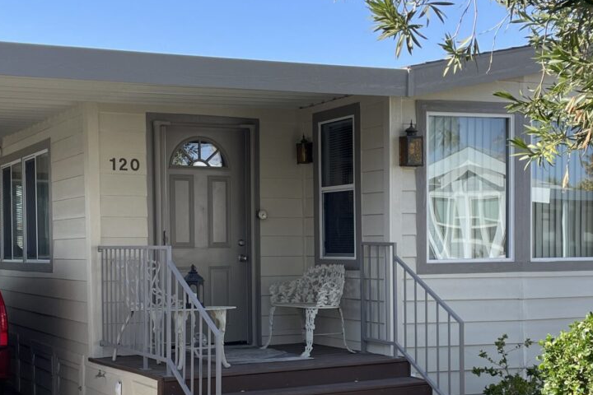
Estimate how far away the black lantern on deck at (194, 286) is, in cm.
793.0
